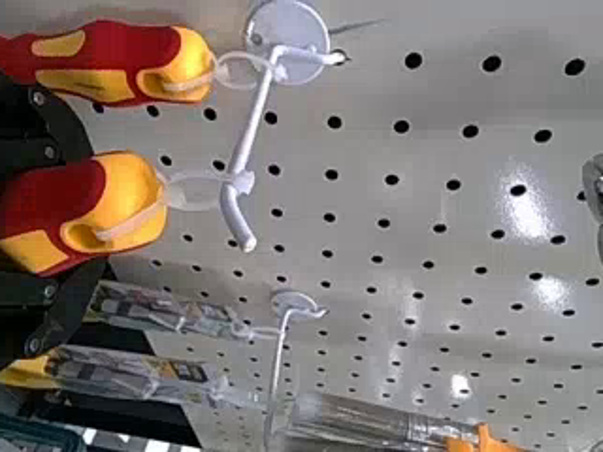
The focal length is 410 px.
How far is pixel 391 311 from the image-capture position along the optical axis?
27.4cm

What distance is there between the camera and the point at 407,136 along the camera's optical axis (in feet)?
0.600

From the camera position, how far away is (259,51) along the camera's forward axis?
0.163 m

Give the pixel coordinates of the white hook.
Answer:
(234,208)

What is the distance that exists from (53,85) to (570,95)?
0.644ft

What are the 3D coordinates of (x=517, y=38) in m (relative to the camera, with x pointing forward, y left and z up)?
(0.149, -0.078, 0.068)

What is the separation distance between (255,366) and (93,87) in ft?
0.918

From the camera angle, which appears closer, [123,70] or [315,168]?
[123,70]

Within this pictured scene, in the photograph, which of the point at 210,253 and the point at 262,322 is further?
the point at 262,322

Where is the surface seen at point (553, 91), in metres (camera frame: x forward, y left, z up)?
(0.161, -0.097, 0.052)

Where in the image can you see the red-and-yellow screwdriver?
[63,213]

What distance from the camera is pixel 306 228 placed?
0.232m

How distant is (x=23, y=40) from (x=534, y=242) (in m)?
0.245

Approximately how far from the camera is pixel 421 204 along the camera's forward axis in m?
0.208

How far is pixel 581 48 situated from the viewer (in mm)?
149

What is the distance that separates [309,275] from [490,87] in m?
0.148

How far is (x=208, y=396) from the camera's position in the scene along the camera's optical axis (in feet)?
0.837

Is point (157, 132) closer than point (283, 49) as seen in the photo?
No

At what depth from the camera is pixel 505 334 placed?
273 millimetres
